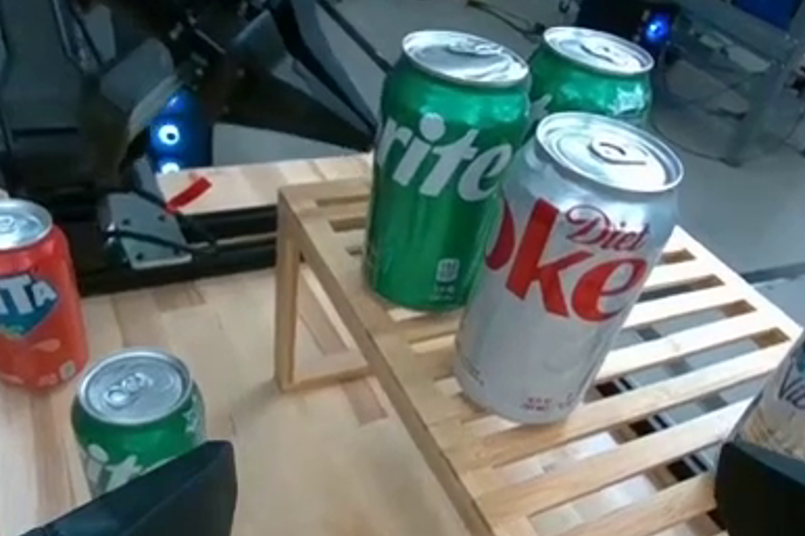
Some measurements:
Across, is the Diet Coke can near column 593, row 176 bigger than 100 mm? no
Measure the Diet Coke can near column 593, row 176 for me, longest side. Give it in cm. 12.6 cm
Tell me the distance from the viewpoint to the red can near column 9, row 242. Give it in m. 0.407 m
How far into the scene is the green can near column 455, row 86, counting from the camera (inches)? 10.6 in
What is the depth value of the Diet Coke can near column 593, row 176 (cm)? 22.6 cm
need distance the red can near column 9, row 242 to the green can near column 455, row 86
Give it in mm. 301 mm
